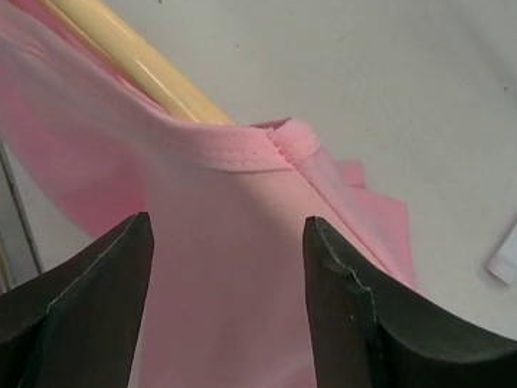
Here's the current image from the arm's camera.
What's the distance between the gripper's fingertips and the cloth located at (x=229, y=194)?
0.031 meters
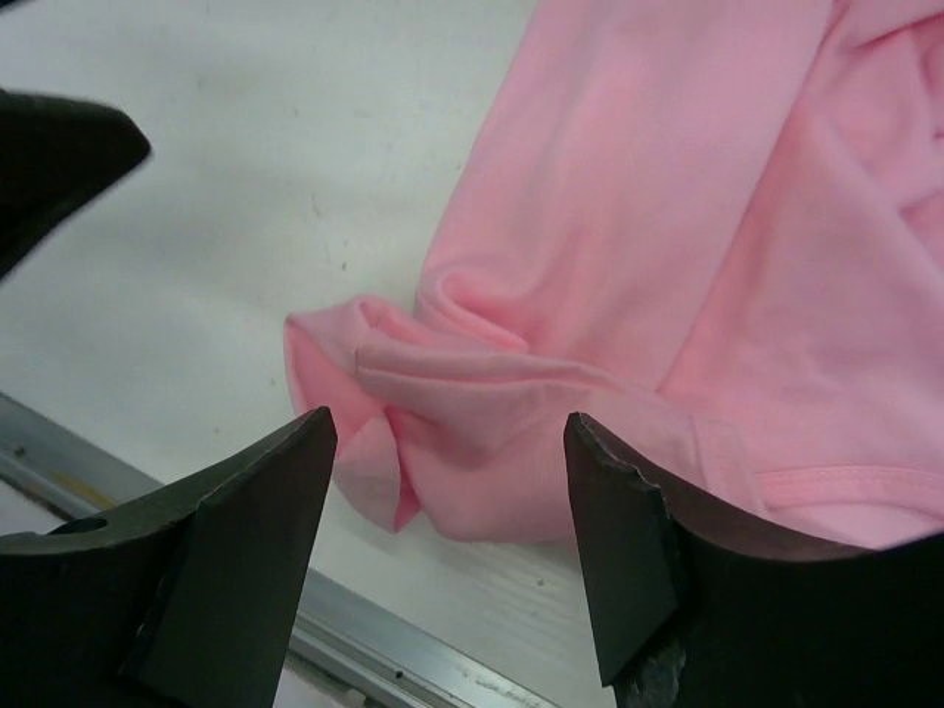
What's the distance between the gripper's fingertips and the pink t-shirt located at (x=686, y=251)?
0.145 meters
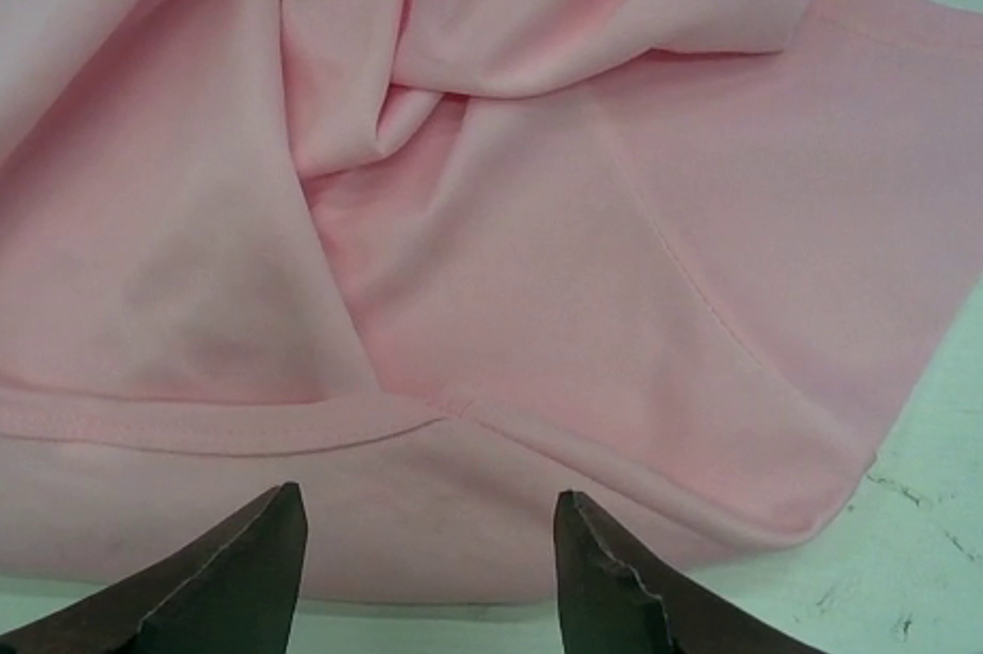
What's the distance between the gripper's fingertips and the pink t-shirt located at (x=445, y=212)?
0.118 meters
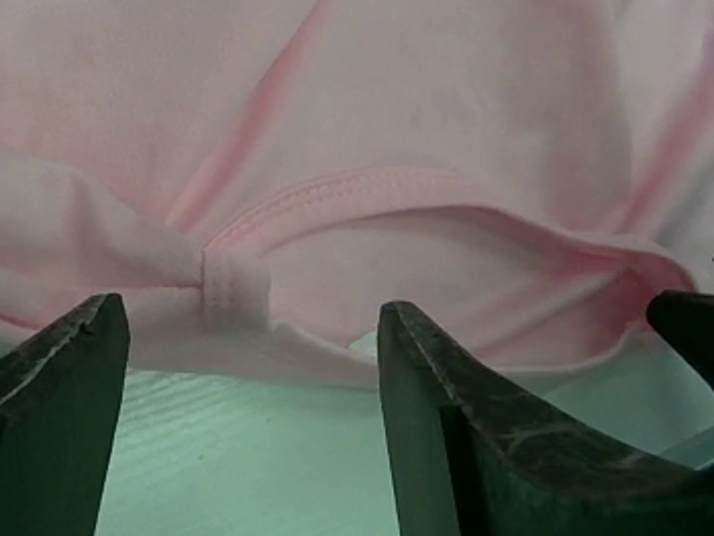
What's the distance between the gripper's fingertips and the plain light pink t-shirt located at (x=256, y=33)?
0.107 meters
